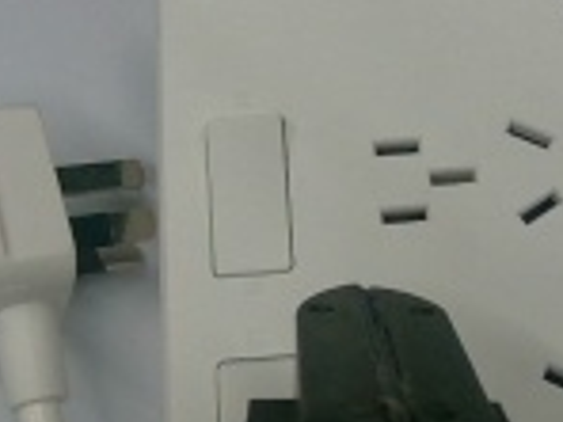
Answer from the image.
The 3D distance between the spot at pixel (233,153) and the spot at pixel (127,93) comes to 48 mm.
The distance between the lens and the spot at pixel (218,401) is 133 mm.
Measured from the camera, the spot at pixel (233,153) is 150 mm away.
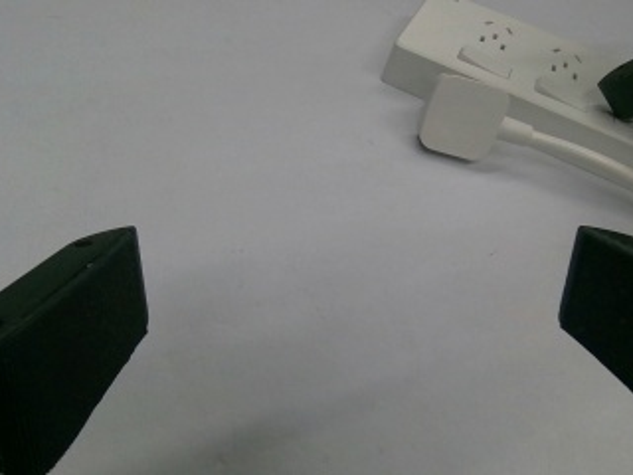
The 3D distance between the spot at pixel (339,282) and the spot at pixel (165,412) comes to 74 mm.
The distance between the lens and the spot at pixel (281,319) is 153 mm.
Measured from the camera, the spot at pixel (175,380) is 135 mm away.
